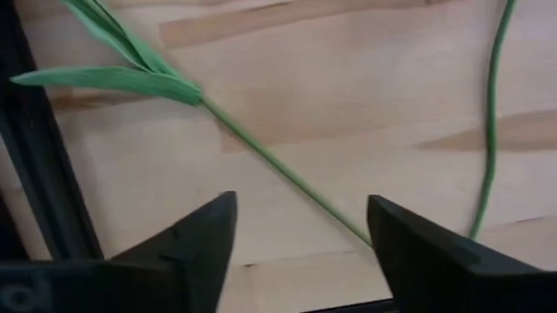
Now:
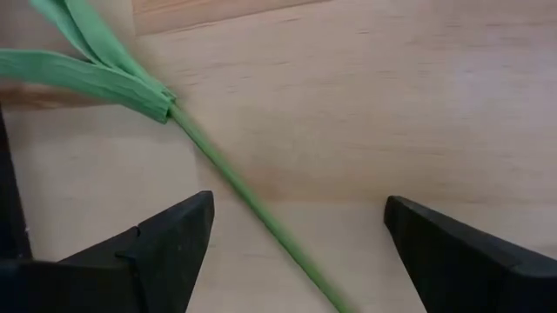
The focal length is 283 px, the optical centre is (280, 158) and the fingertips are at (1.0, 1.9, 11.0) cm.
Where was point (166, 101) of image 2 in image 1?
[199, 91]
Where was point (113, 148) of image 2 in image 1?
[152, 129]
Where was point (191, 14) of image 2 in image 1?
[204, 32]
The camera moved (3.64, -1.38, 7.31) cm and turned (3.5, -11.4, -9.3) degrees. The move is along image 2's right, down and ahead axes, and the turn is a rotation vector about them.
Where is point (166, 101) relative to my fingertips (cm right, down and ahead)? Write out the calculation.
In image 1: (199, 91)
Lens distortion: small
With the camera's turn undone = (199, 91) rotated by (-3.5, 11.4, 9.3) degrees = (268, 104)
Shift in x = 268 - 166 = 102 px
Pixels from centre = 268 - 280 = -12 px
Depth = (focal length * move right - pixels from centre * move ahead) / shift = (283 * 3.64 - (-12) * 7.31) / 102 = (1030.12 - (-87.72)) / 102 = 1117.84 / 102 = 11.0 cm
Right of the camera = (x - centre x) * depth / focal length = (166 - 280) * 11.0 / 283 = -4.4 cm
Down from the camera = (y - centre y) * depth / focal length = (101 - 158) * 11.0 / 283 = -2.2 cm
Offset = (right, down, depth) - fingertips = (-4.4, -2.2, 11.0) - (1.0, 1.9, 11.0) = (-5.4, -4.1, 0.0) cm
Between the fingers? no
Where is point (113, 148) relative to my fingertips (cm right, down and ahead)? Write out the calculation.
In image 1: (152, 129)
Lens distortion: small
With the camera's turn undone = (152, 129) rotated by (-3.5, 11.4, 9.3) degrees = (220, 133)
Shift in x = 220 - 113 = 107 px
Pixels from centre = 220 - 280 = -60 px
Depth = (focal length * move right - pixels from centre * move ahead) / shift = (283 * 3.64 - (-60) * 7.31) / 107 = (1030.12 - (-438.6)) / 107 = 1468.72 / 107 = 13.7 cm
Right of the camera = (x - centre x) * depth / focal length = (113 - 280) * 13.7 / 283 = -8.1 cm
Down from the camera = (y - centre y) * depth / focal length = (148 - 158) * 13.7 / 283 = -0.5 cm
Offset = (right, down, depth) - fingertips = (-8.1, -0.5, 13.7) - (1.0, 1.9, 11.0) = (-9.1, -2.4, 2.7) cm
Between the fingers? no
